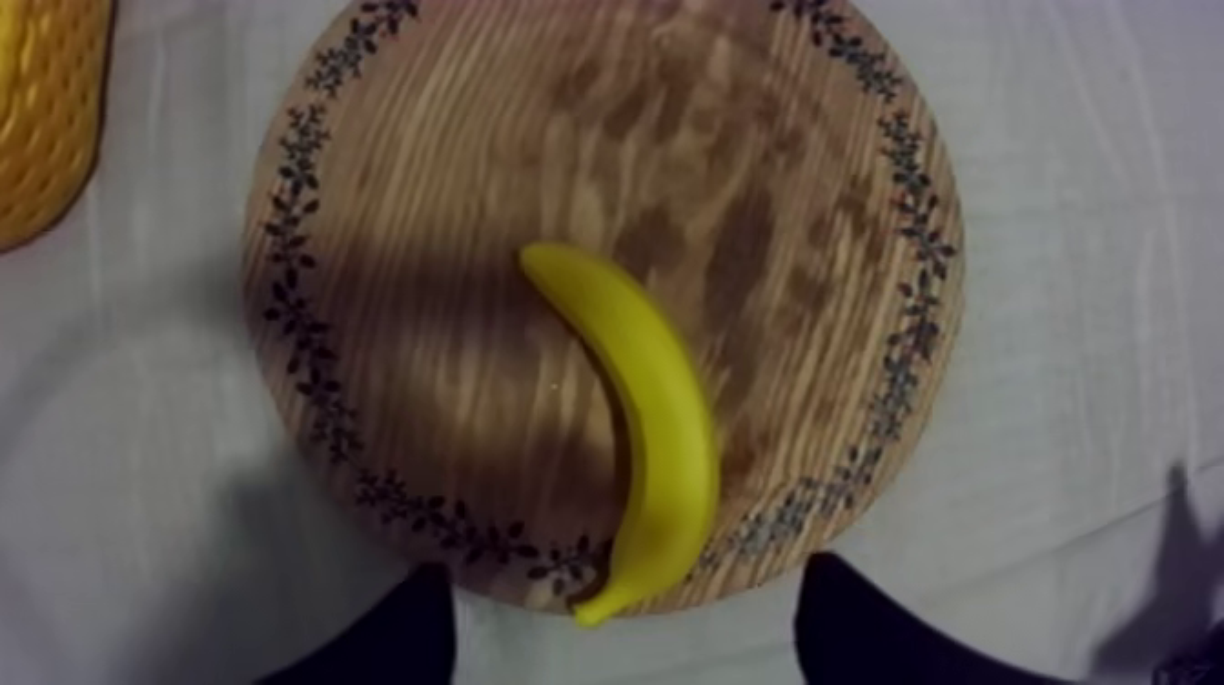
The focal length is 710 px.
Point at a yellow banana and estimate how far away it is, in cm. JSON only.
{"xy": [596, 296], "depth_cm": 28.0}
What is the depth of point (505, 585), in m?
0.291
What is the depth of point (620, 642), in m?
0.306
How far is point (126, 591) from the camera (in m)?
0.286
